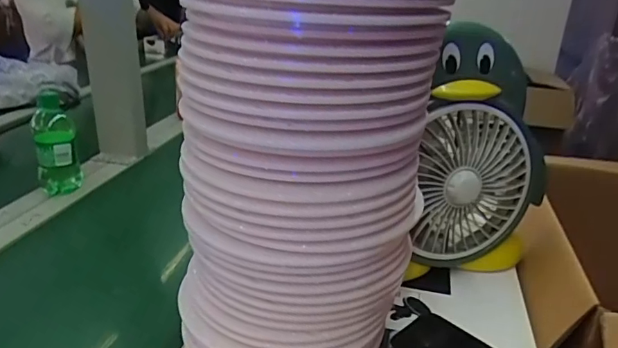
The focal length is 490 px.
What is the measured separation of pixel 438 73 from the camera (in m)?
0.513

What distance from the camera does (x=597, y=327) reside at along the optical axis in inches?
18.03

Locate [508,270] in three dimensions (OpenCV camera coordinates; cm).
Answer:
(24.8, 12.0, 60.7)

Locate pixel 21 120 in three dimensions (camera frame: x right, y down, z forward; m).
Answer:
(-0.578, -0.108, 0.979)

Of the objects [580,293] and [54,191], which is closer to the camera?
[580,293]

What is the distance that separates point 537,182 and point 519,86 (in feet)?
0.552

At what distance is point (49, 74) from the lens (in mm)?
1280

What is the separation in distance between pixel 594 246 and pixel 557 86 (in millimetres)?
1388

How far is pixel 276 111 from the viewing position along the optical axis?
398 millimetres

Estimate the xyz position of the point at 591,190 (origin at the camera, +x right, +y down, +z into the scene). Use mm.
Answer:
(456, 27, 786)

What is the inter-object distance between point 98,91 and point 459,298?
772 mm

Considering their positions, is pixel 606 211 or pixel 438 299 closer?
pixel 438 299

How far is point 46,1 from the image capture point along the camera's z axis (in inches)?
74.85

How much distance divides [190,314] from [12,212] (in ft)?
1.461

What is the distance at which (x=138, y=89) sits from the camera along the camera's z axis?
0.971 metres

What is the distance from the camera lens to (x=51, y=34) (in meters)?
2.020

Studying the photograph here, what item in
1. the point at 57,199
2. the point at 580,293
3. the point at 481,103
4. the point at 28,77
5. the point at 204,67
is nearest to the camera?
the point at 204,67

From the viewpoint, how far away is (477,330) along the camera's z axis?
486mm

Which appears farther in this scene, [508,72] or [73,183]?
[73,183]

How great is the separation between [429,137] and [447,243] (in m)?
0.171

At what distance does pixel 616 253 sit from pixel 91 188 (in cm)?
88.5

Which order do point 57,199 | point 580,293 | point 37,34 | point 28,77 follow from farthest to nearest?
point 37,34
point 28,77
point 57,199
point 580,293

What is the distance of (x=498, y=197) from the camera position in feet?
1.872
